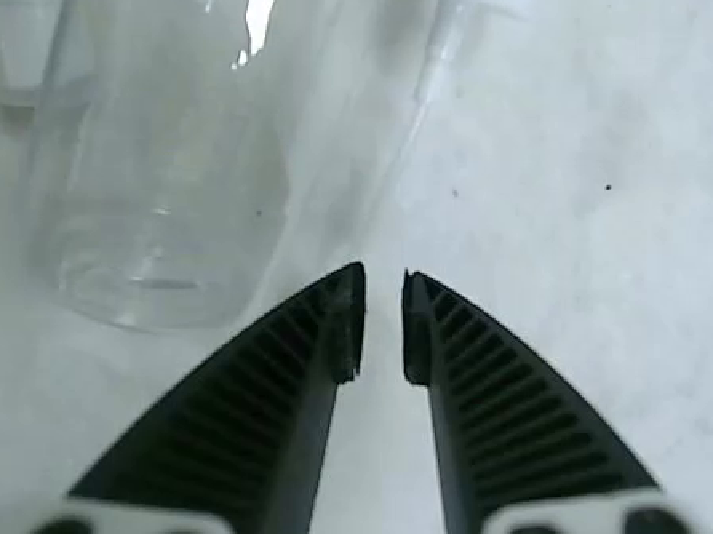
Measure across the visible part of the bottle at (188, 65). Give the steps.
Actual span ≈ 4.9 cm
Opposite edges: (56, 35), (310, 93)
Apparent span = √((310 - 56)² + (93 - 35)²) = 261 px
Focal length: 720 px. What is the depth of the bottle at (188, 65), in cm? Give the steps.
Depth = focal length · actual span / apparent span = 720 · 4.9 / 261 = 13.5 cm
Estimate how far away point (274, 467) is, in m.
0.085
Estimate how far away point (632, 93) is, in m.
0.147
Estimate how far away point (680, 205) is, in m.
0.153
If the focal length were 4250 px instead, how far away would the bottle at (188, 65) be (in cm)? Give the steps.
Depth = focal length · actual span / apparent span = 4250 · 4.9 / 261 = 79.8 cm
